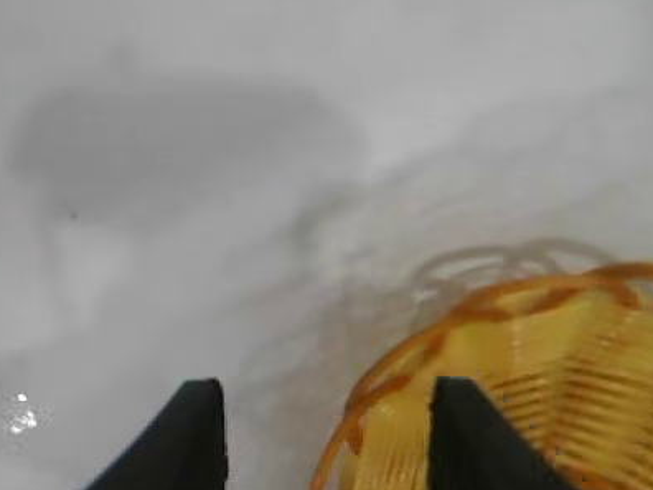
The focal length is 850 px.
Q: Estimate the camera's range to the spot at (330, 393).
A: ~23.9 centimetres
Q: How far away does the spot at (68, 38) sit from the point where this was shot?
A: ~23.7 centimetres
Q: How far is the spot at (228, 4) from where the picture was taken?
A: ~23.7 centimetres
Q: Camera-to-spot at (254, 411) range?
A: ~23.9 centimetres
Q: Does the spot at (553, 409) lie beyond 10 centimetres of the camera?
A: yes
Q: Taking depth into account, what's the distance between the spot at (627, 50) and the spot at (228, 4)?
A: ~11.1 centimetres
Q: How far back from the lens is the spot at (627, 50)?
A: ~23.7 centimetres
